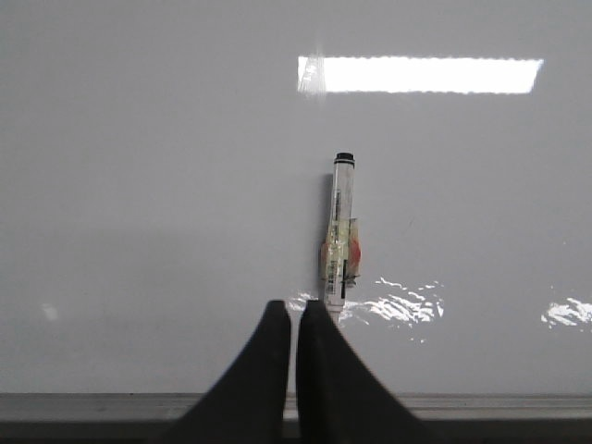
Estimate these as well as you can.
Question: Could you tell me how far apart the marker at (339, 231) and the spot at (101, 162) really are in millimetres? Roughly is fine. Return JSON.
Answer: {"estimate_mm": 188}

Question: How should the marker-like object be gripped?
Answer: Gently, around its slim body.

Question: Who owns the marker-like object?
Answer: I can't tell from the photo who owns it.

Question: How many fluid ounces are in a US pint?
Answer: There are 16 US fluid ounces in a US pint.

Question: Give me the range from the camera to the spot at (175, 369). Use millimetres. Roughly is fine. Return JSON.
Answer: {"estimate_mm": 330}

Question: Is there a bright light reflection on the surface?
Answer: Yes, a bright reflection shows near the top.

